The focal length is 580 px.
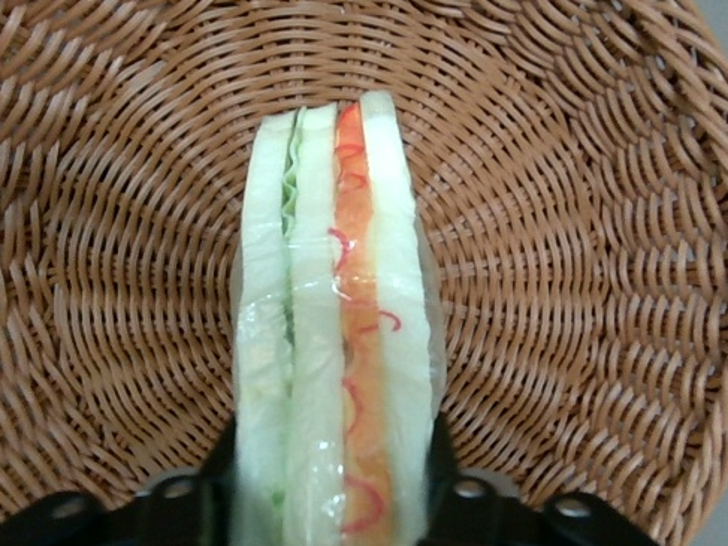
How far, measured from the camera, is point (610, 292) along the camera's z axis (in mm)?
223

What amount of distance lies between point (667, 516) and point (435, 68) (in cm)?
17.4

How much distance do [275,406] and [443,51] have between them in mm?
141

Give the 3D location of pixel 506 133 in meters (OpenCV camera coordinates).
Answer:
(0.053, -0.052, 0.213)

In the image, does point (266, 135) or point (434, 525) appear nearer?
point (434, 525)

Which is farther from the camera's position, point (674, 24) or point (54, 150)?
point (54, 150)

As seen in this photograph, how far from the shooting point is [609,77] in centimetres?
18.8

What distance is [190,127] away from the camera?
0.216m

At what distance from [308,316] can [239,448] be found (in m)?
0.035

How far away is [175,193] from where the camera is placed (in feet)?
0.722

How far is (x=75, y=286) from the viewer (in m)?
0.229

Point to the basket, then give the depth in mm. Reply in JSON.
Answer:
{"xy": [82, 187], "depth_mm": 223}

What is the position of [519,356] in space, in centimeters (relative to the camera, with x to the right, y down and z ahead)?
(6.1, 3.3, 22.5)

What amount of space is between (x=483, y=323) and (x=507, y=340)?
1.2 centimetres

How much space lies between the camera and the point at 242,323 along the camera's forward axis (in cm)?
14.8

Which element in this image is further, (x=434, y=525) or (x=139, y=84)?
(x=139, y=84)

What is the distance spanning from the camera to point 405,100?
0.212 m

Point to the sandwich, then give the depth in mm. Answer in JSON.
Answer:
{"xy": [335, 320], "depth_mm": 143}

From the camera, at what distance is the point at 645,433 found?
0.205 m
